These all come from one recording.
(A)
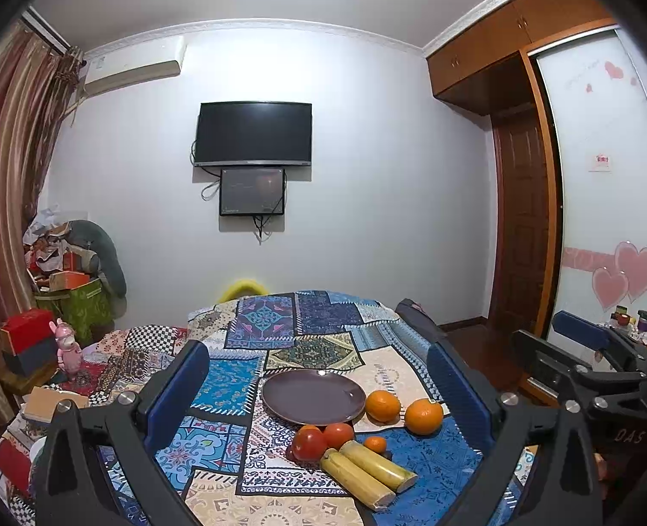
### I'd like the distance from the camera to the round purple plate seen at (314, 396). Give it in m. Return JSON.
{"answer_m": 0.459}

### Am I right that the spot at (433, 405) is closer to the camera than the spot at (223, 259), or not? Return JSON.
{"answer": true}

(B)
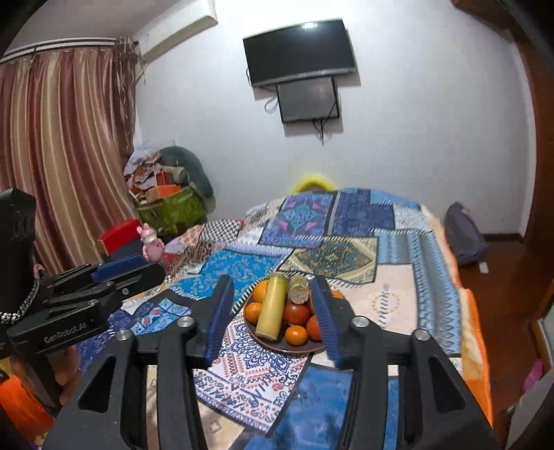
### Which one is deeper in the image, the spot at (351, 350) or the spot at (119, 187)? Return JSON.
{"answer": "spot at (119, 187)"}

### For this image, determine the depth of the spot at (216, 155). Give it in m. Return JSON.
{"answer_m": 1.662}

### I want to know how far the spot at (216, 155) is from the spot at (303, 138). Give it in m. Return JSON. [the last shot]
{"answer_m": 0.725}

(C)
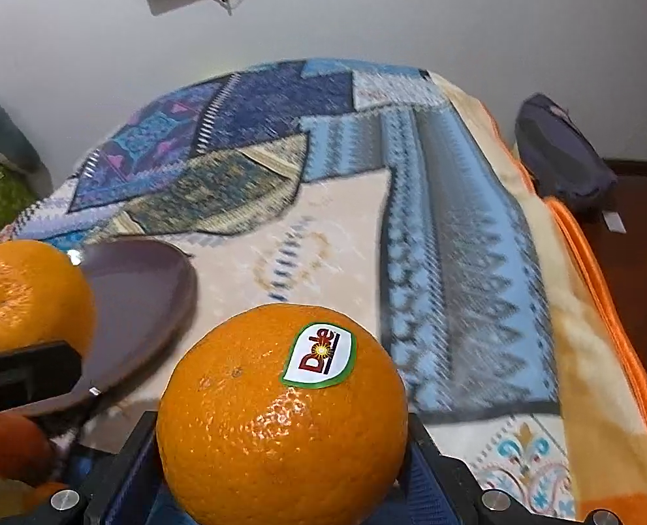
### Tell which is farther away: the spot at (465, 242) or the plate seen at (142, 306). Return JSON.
{"answer": "plate seen at (142, 306)"}

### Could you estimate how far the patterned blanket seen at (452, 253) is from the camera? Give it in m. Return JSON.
{"answer_m": 0.210}

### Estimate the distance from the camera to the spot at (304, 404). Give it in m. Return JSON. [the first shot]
{"answer_m": 0.429}

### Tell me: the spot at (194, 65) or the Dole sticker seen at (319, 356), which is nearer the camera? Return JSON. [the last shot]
{"answer": "Dole sticker seen at (319, 356)"}

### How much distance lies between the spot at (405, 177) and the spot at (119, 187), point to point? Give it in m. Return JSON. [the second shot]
{"answer_m": 2.250}

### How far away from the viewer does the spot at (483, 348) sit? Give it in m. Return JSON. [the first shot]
{"answer_m": 1.744}

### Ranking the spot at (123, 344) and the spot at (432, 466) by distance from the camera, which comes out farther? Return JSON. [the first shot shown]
{"answer": "spot at (123, 344)"}

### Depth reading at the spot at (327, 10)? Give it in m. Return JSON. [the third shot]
{"answer_m": 1.169}

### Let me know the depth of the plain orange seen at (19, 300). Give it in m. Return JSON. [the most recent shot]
{"answer_m": 0.109}

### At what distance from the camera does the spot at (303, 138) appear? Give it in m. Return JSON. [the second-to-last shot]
{"answer_m": 1.392}

